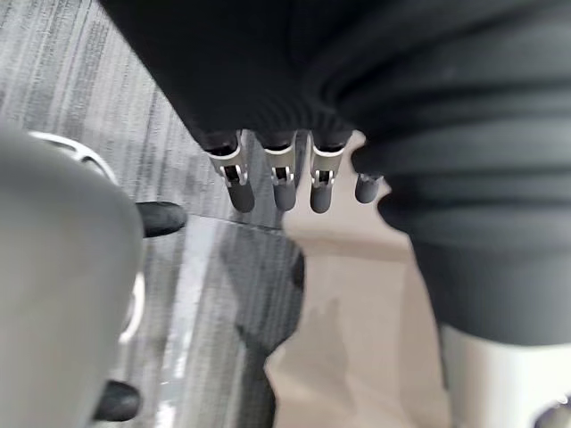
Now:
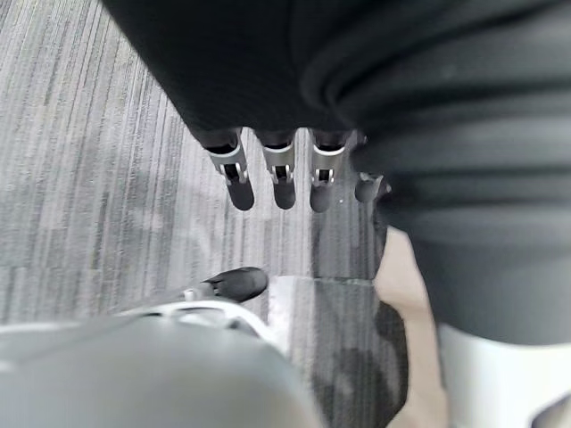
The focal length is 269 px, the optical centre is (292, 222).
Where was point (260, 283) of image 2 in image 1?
[176, 220]
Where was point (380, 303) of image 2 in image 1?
[299, 254]
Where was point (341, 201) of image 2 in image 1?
hidden
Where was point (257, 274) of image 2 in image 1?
[174, 209]
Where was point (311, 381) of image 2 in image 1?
[221, 319]
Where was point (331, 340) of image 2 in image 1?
[246, 284]
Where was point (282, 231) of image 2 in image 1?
[208, 171]
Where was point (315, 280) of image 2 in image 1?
[238, 225]
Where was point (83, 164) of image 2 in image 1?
out of view
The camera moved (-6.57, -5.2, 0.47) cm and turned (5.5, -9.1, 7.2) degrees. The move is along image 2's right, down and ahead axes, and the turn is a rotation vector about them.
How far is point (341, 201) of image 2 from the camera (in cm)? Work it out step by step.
Same point in image 1: hidden, so can't triangulate
Estimated depth: about 58.6 cm
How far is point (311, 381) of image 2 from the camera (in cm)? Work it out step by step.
Same point in image 1: (221, 319)
Lens distortion: small
With the camera's turn undone = (221, 319) rotated by (-5.5, 9.1, -7.2) degrees = (278, 352)
Shift in x = 278 - 311 = -33 px
Pixels from centre = 278 - 292 = -14 px
Depth = (focal length * move right - pixels from centre * move ahead) / shift = (269 * (-6.57) - (-14) * 0.47) / (-33) = (-1767.33 - (-6.58)) / (-33) = -1760.75 / (-33) = 53.4 cm
